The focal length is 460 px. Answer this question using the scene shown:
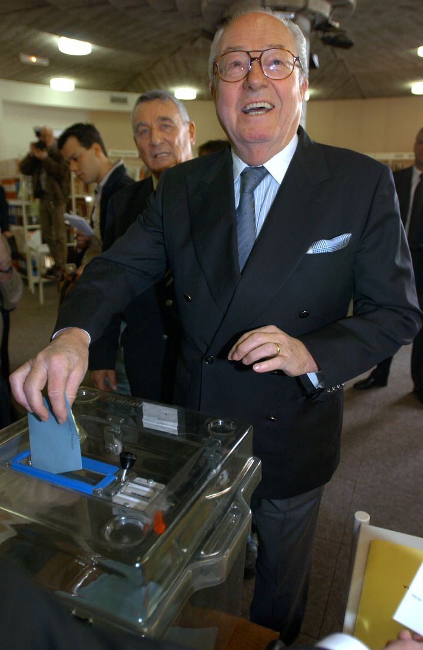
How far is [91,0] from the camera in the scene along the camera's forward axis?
4613 millimetres

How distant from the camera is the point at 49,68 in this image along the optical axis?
745 cm

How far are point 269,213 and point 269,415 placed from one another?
0.47 meters

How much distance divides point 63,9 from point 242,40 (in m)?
5.06

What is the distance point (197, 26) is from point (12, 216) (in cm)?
367

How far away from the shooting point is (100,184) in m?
2.32

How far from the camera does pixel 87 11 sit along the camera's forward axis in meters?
4.93

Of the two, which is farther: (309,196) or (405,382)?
(405,382)

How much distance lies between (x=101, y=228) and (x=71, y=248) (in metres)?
0.29

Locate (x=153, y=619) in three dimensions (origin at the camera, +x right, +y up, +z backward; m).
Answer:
(-0.06, -0.32, -0.51)

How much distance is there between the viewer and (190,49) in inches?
246

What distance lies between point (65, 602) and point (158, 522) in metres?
0.13

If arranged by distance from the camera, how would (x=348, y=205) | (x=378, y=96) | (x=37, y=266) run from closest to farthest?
(x=348, y=205)
(x=37, y=266)
(x=378, y=96)

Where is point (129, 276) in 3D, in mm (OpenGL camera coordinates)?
(-209, 123, -1178)

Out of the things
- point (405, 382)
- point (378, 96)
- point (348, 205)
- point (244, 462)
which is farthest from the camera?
point (378, 96)

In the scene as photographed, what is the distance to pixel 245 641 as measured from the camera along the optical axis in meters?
0.85

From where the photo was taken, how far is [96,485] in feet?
2.10

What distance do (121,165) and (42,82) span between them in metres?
7.58

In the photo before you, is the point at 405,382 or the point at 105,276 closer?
the point at 105,276

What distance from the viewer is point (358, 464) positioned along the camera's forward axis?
2.51m

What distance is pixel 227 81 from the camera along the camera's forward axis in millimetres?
1062

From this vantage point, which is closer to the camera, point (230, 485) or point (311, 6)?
point (230, 485)

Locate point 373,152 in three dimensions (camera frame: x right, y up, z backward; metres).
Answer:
(3.41, 3.61, -9.66)
